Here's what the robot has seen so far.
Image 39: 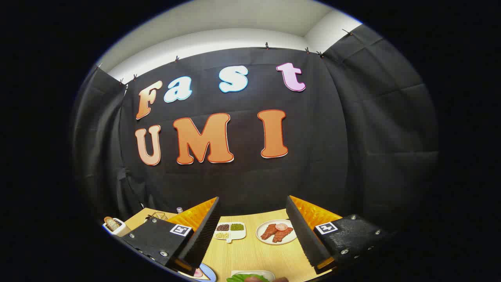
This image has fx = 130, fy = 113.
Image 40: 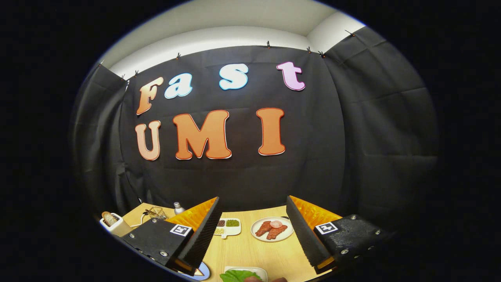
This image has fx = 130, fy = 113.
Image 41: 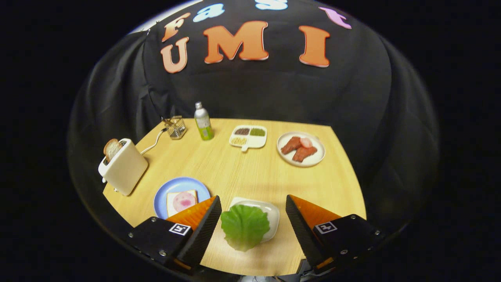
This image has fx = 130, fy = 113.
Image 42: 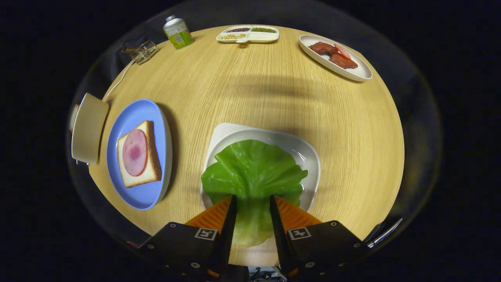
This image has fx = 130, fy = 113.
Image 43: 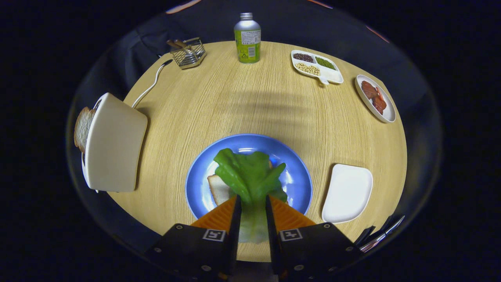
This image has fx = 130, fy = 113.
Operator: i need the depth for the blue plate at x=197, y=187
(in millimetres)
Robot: 199 millimeters
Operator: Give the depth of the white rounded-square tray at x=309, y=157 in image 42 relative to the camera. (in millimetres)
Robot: 154 millimeters
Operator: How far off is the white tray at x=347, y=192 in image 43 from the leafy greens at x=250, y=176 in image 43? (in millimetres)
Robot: 219 millimeters
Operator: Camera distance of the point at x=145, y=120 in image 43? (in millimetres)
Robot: 233 millimeters
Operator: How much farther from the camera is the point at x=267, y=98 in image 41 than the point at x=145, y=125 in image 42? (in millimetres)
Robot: 529 millimeters
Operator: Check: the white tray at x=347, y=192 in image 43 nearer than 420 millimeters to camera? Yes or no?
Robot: yes
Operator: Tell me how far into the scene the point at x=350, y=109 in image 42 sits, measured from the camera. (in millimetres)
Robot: 175 millimeters
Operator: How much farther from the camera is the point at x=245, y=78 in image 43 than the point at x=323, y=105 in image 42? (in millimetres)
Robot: 101 millimeters
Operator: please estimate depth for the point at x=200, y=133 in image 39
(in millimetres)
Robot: 728 millimeters
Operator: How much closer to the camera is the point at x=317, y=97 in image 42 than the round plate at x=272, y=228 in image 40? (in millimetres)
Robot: 289 millimeters
